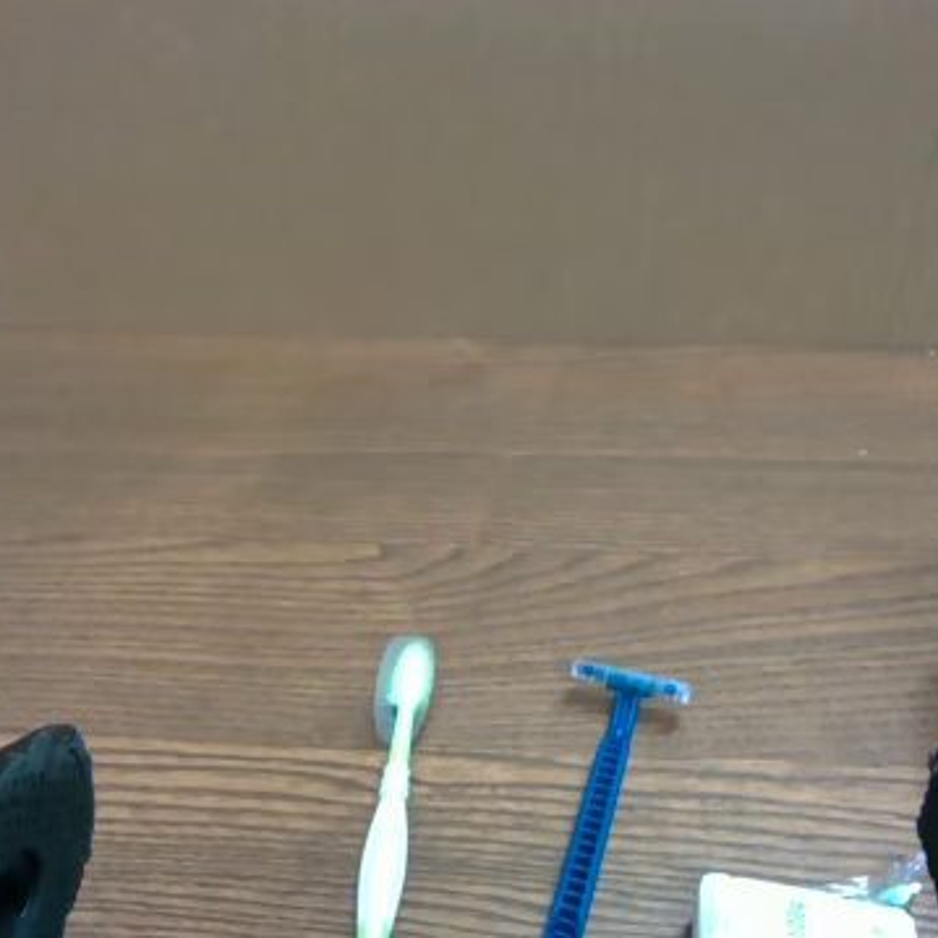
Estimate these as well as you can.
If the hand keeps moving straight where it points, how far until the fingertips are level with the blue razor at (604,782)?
~13.8 centimeters
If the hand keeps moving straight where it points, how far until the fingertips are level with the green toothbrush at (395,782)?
~12.9 centimeters
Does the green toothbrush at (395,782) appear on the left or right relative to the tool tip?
left
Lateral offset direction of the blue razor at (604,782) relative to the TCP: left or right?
right
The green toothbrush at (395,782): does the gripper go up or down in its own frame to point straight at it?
down
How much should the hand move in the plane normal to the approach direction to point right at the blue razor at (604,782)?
3.0 centimeters right / 14.6 centimeters down
